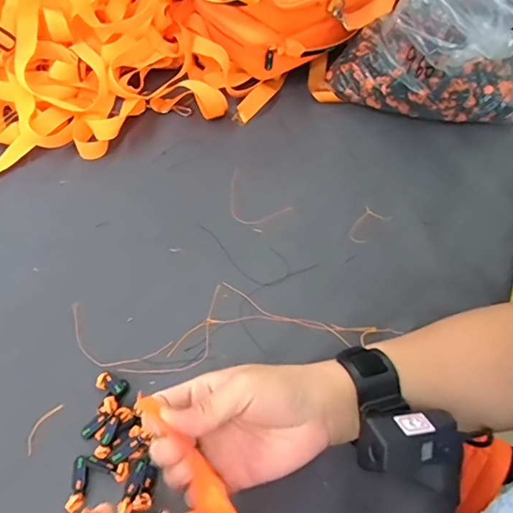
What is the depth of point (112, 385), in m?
0.41
